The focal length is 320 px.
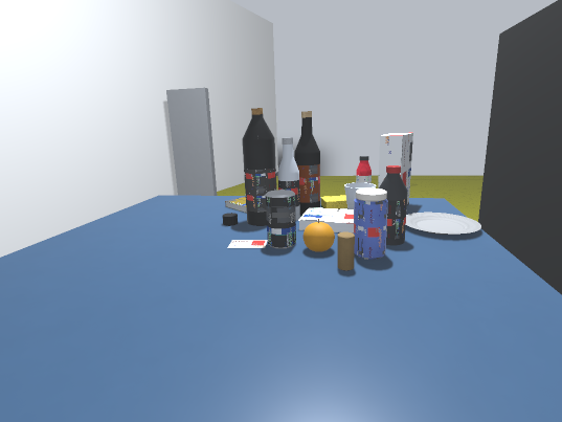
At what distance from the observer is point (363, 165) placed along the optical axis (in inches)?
42.21

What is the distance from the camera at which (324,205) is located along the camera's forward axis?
101.0 centimetres

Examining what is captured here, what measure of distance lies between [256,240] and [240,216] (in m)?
0.228

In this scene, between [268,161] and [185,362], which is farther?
[268,161]

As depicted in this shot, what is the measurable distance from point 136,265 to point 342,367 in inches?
18.52

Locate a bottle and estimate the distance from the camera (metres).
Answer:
[308,165], 0.929 metres

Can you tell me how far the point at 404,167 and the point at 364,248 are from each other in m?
0.400

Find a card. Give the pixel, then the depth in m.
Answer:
(248, 244), 0.754 m

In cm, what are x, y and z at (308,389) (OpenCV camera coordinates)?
(2.8, 18.6, 34.5)

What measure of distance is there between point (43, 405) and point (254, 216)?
60.4 cm

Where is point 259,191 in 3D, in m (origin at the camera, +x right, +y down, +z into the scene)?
(-0.059, -0.053, 0.862)

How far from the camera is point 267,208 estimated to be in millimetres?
713

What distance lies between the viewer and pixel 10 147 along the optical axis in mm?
2261

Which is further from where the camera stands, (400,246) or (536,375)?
(400,246)

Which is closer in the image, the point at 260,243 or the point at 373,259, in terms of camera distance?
the point at 373,259

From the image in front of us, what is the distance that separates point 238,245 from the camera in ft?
2.459

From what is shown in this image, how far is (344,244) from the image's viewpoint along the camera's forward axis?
0.594 metres

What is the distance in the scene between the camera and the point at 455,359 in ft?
1.243

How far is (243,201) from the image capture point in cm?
108.6
